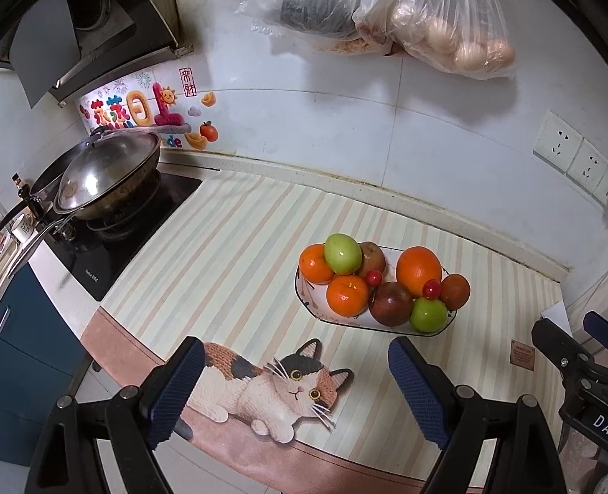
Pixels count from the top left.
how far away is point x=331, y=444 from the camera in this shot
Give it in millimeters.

About 268 millimeters

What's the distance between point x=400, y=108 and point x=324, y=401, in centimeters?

About 48.2 centimeters

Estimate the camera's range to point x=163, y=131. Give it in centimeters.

About 64.5 centimeters

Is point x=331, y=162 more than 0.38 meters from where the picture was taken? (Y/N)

Y

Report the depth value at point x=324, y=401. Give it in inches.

About 12.2 inches

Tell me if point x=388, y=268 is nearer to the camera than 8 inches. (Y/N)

N

